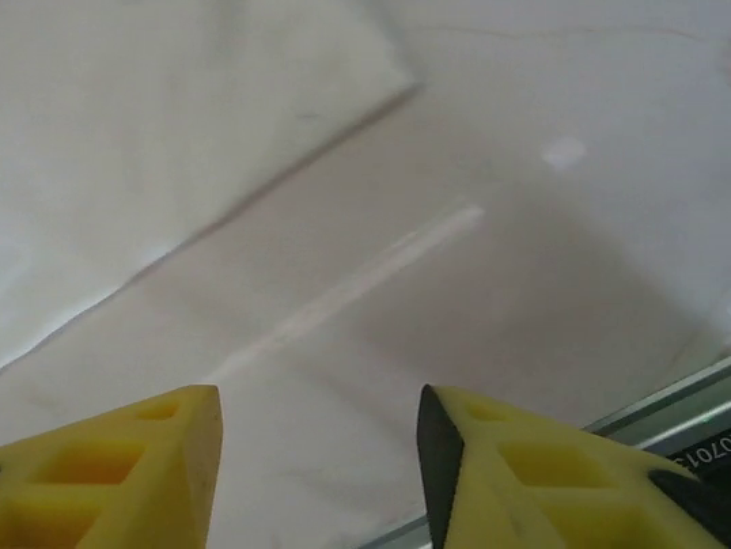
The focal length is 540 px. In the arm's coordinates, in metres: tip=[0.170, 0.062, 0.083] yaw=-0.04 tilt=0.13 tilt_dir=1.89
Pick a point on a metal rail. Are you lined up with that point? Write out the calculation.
Metal rail: pixel (699, 401)
Going straight down, the gripper lands at: (332, 252)
Offset right in the picture ≈ 0.123 m
Offset up in the picture ≈ -0.051 m
Picture right, in the arm's axes = (cos(yaw), sin(yaw)) = (cos(-0.04), sin(-0.04)) = (0.999, -0.040)
Picture up, in the arm's axes = (-sin(yaw), cos(yaw)) = (0.040, 0.999)
Move = offset right × picture right + offset up × picture up = 0.123 × (0.999, -0.040) + (-0.051) × (0.040, 0.999) = (0.121, -0.056) m
Goal = tip + move = (0.170, 0.062) + (0.121, -0.056) = (0.291, 0.006) m
Length of the move = √(0.121² + (-0.056)²) = 0.133 m
Lined up (within 0.02 m)? 0.133 ≥ 0.02, so no
